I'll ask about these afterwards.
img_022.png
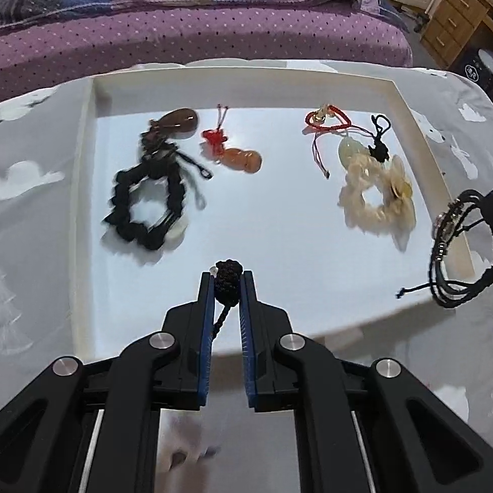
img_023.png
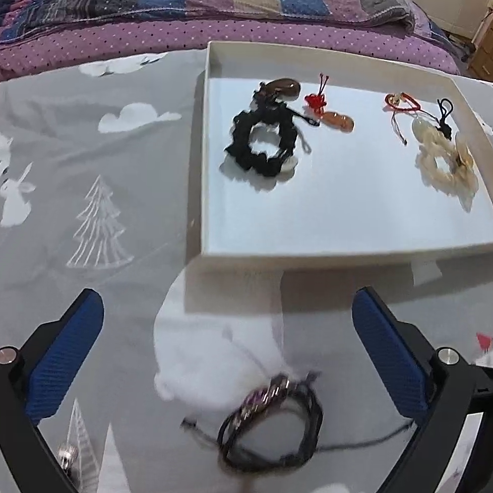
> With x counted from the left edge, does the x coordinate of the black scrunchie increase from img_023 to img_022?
no
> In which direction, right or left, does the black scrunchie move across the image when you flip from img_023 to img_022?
left
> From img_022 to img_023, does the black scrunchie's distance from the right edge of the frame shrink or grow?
shrink
